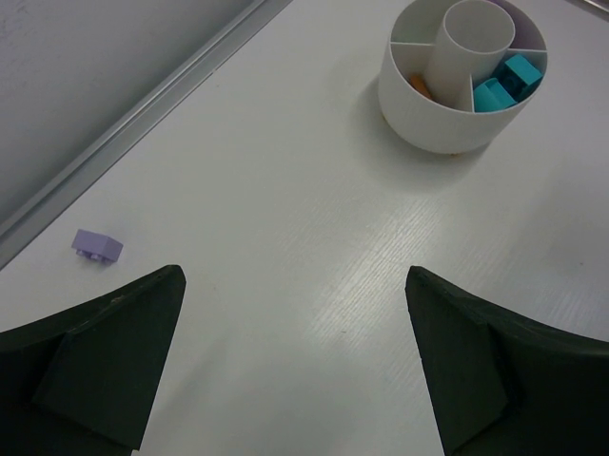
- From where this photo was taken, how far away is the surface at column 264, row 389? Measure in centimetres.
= 33.6
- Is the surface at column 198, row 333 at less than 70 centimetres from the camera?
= Yes.
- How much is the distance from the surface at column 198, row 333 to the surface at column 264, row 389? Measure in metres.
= 0.080
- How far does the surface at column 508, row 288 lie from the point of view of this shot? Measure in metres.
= 0.362
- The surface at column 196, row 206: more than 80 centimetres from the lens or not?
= No.
